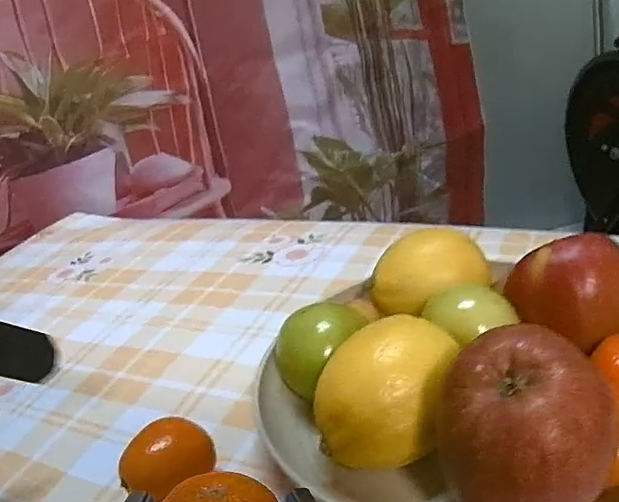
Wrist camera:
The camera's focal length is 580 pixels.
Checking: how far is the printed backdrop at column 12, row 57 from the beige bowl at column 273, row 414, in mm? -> 588 mm
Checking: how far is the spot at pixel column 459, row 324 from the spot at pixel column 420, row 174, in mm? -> 761 mm
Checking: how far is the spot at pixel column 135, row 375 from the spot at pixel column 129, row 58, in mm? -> 505 mm
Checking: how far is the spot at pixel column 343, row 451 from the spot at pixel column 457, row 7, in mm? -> 919 mm
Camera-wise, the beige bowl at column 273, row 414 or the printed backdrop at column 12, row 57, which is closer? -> The beige bowl
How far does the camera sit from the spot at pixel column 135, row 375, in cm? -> 31.7 cm
